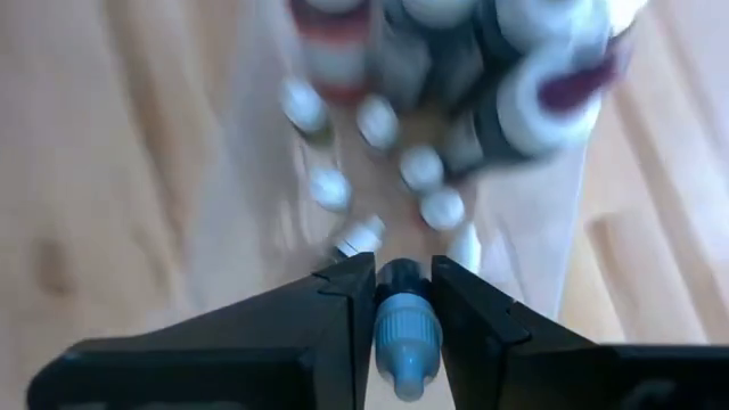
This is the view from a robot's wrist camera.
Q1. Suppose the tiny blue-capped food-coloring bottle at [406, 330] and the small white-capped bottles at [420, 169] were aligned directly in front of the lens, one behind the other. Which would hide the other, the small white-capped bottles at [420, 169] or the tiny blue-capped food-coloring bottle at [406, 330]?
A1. the tiny blue-capped food-coloring bottle

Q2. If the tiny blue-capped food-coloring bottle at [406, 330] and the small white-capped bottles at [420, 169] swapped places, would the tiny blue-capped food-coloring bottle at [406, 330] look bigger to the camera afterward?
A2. no

